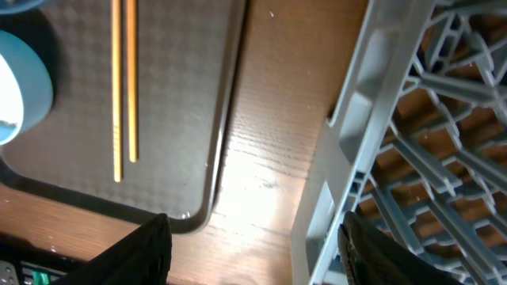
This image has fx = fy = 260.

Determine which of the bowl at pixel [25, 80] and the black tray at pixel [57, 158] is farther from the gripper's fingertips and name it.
the black tray
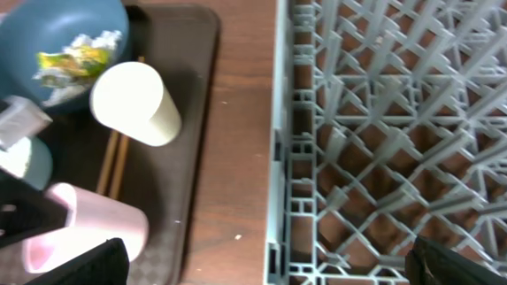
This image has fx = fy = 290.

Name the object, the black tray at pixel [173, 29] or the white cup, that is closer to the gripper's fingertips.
the white cup
